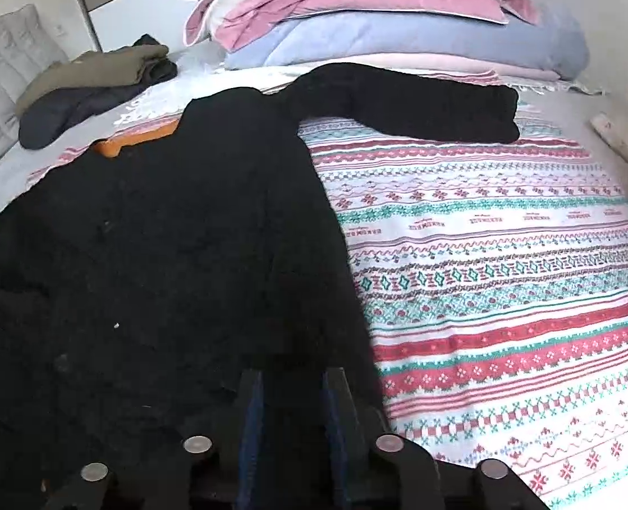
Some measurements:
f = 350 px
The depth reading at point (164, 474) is 6.1 centimeters.
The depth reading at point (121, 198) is 44.0 centimeters.
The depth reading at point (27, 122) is 79.2 centimeters.
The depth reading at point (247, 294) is 29.0 centimeters.
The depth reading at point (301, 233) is 33.1 centimeters.
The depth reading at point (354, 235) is 35.4 centimeters.
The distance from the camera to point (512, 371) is 24.0 centimeters.
